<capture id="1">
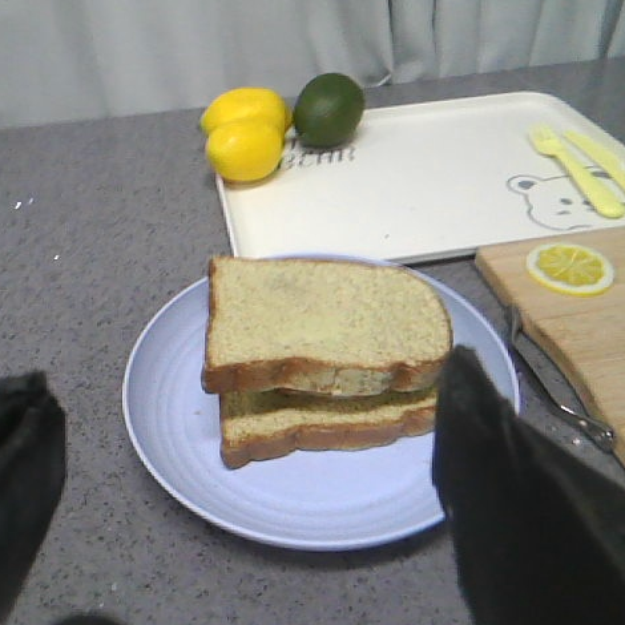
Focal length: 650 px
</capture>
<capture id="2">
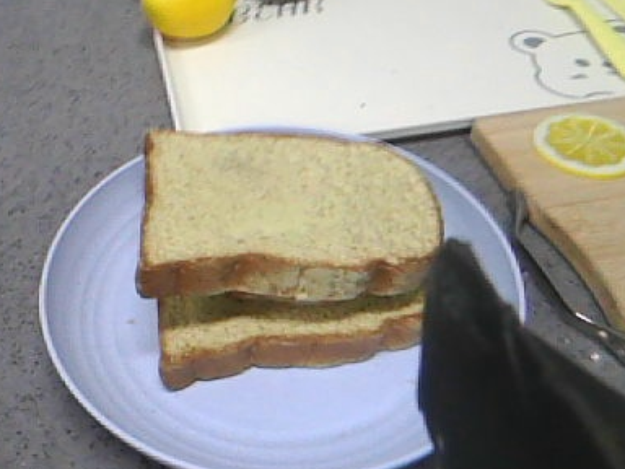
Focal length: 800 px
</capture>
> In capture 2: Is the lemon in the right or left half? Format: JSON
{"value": "right"}
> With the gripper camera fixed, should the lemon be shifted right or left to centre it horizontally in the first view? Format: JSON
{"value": "left"}
